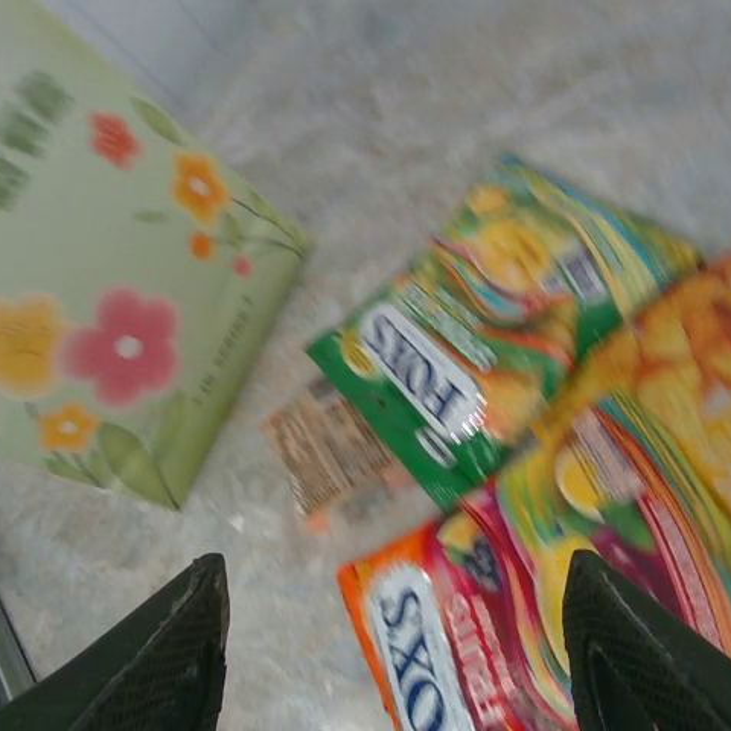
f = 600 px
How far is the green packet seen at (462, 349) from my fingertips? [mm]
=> 200 mm
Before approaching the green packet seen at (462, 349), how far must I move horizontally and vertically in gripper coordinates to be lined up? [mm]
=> right by 33 mm; down by 46 mm
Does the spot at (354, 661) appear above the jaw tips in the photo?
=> no
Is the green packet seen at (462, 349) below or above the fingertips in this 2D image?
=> above
